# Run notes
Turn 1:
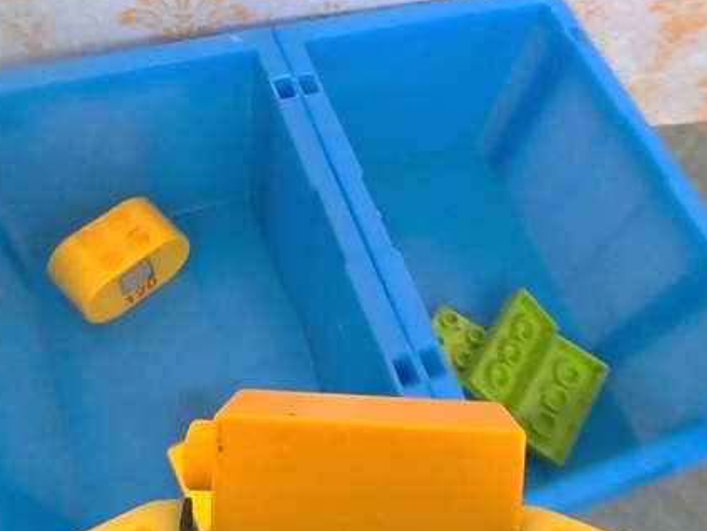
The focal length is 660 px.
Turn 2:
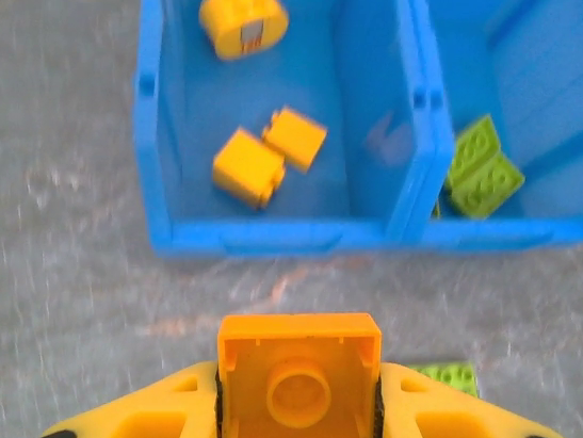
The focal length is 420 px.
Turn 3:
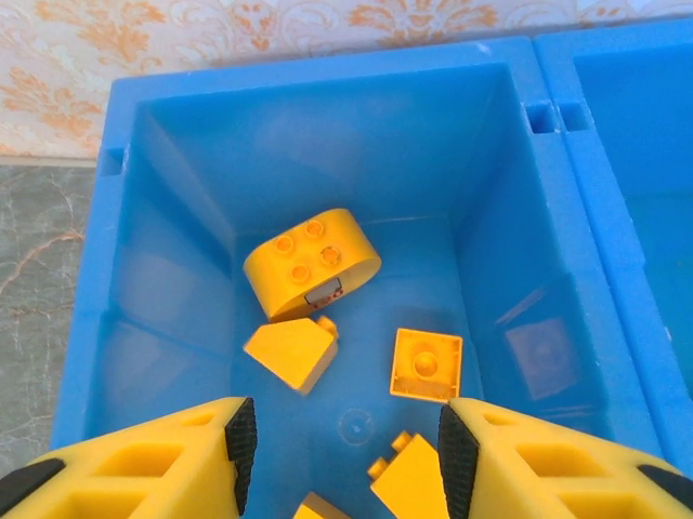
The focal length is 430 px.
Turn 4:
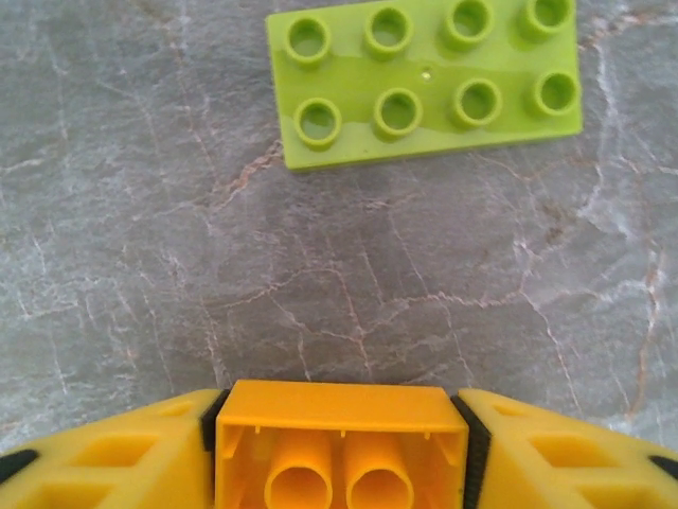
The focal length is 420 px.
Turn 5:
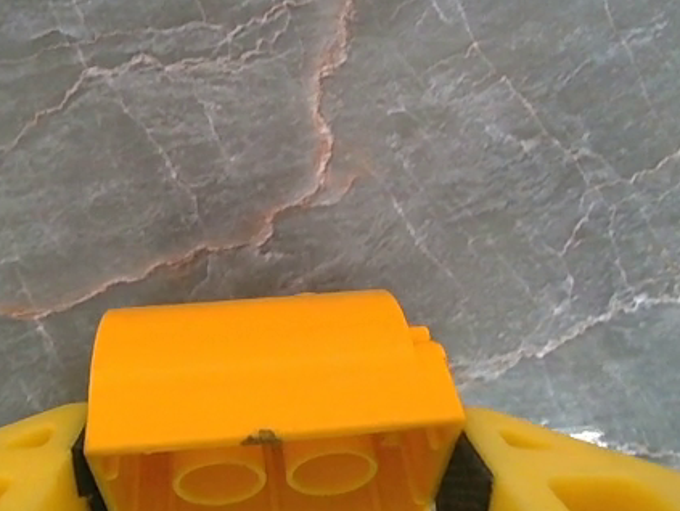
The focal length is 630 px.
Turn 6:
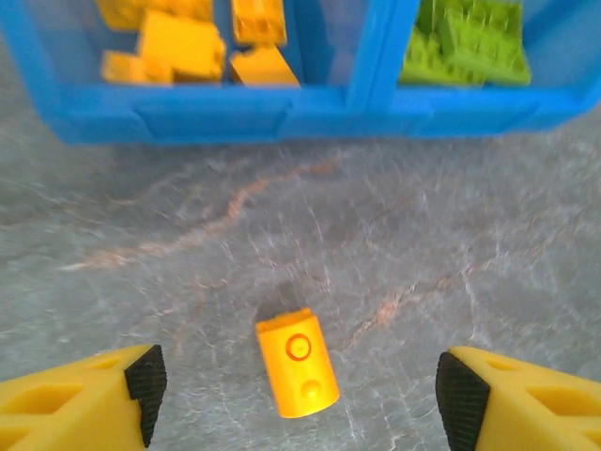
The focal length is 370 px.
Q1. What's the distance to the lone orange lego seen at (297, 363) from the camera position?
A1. From the viewpoint of this photo, the lone orange lego seen at (297, 363) is 18.2 cm away.

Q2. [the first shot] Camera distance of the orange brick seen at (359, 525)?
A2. Judging by eye, the orange brick seen at (359, 525) is 7.7 cm from the camera.

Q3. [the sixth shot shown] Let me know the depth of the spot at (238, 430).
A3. The spot at (238, 430) sits 19.7 cm from the camera.

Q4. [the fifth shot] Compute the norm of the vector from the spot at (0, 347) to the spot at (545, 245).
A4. A straight line from the spot at (0, 347) to the spot at (545, 245) would be 10.1 cm long.

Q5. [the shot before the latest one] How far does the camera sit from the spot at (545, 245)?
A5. Looking through the camera, the spot at (545, 245) is about 12.3 cm away.

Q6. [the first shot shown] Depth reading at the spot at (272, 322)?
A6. Judging by eye, the spot at (272, 322) is 34.9 cm from the camera.

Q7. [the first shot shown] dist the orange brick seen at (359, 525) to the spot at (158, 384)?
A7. The Euclidean distance from the orange brick seen at (359, 525) to the spot at (158, 384) measures 26.8 cm.

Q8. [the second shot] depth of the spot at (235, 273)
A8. The spot at (235, 273) sits 29.5 cm from the camera.

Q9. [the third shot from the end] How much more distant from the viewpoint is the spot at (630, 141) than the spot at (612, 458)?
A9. Behind the spot at (612, 458), at a greater camera distance, sits the spot at (630, 141), by 3.3 cm.

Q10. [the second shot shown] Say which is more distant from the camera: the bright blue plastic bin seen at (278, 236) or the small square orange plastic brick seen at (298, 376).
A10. Of the bright blue plastic bin seen at (278, 236) and the small square orange plastic brick seen at (298, 376), the more distant from the viewpoint is the bright blue plastic bin.

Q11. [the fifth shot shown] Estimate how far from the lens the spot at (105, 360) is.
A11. The spot at (105, 360) sits 8.4 cm from the camera.

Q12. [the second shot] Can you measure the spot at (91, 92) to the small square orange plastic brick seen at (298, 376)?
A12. The segment joining the spot at (91, 92) and the small square orange plastic brick seen at (298, 376) has a length of 31.0 cm.

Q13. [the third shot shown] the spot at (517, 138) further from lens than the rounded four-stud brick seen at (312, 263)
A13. no

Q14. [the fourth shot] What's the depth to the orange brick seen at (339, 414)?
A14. From the lens, the orange brick seen at (339, 414) is about 7.6 cm away.

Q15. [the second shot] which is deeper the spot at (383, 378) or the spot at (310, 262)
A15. Between the spot at (383, 378) and the spot at (310, 262), the more distant from the lens is the spot at (310, 262).

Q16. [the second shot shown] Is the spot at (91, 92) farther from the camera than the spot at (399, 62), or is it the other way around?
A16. Of the spot at (91, 92) and the spot at (399, 62), the one sitting further away is the spot at (91, 92).

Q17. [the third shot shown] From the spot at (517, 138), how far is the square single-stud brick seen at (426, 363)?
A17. The Euclidean distance from the spot at (517, 138) to the square single-stud brick seen at (426, 363) measures 11.1 cm.

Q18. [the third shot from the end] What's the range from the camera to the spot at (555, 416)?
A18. The distance from the camera to the spot at (555, 416) is 7.6 cm.

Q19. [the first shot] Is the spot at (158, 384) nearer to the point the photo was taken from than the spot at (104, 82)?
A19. no

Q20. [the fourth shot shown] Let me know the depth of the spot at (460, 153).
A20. The spot at (460, 153) is at a depth of 9.7 cm.

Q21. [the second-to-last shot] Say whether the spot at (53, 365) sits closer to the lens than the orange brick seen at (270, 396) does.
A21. no

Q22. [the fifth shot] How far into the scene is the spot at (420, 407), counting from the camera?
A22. The spot at (420, 407) sits 8.5 cm from the camera.

